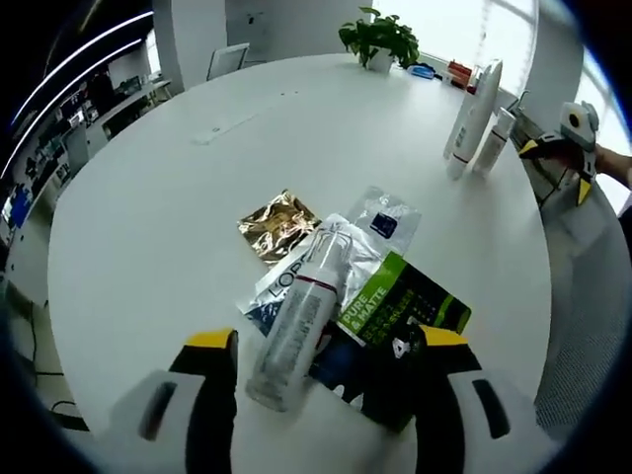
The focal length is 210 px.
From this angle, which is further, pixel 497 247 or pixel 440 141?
pixel 440 141

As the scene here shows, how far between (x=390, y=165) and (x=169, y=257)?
10.99 inches

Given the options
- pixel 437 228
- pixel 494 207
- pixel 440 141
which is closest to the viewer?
pixel 437 228

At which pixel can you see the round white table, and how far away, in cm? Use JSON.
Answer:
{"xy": [148, 197], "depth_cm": 21.4}

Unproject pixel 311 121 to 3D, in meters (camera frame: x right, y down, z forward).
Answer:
(-0.015, -0.194, 0.315)

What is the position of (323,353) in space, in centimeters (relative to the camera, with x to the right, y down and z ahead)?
(0.2, 8.0, 12.8)

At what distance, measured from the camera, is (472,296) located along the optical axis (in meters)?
0.151

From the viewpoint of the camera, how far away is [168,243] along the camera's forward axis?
175mm

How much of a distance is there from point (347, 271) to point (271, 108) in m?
0.368

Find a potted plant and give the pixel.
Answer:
[380,39]

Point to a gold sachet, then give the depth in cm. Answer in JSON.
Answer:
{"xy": [279, 223], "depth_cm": 19.0}

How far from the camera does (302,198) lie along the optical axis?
0.210 m

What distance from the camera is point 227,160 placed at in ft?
0.823

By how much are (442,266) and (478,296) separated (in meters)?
0.050

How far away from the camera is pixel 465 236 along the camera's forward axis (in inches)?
7.48

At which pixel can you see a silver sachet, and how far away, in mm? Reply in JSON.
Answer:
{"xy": [380, 223], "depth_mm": 195}

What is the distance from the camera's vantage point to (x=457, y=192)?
23.1 centimetres

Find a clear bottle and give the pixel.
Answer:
(301, 322)

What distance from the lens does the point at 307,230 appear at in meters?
0.187

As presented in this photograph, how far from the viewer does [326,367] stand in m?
0.122

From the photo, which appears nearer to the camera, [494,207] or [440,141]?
[494,207]

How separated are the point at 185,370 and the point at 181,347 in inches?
3.72
